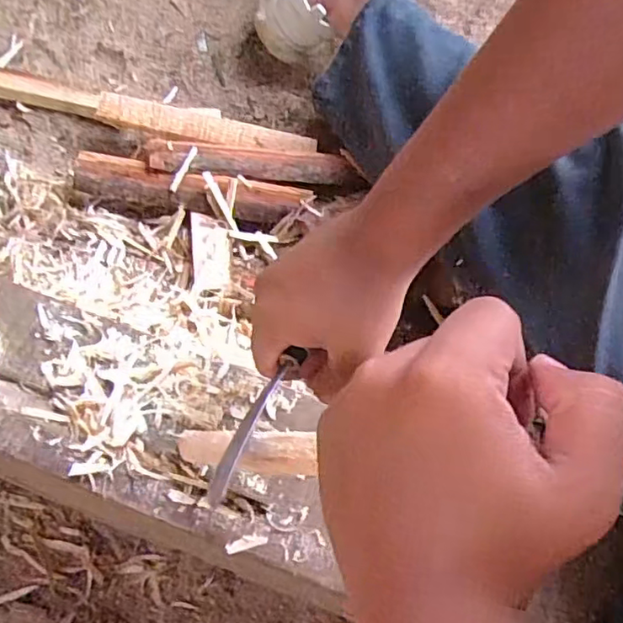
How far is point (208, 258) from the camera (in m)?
0.609
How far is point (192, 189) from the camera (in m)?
0.613
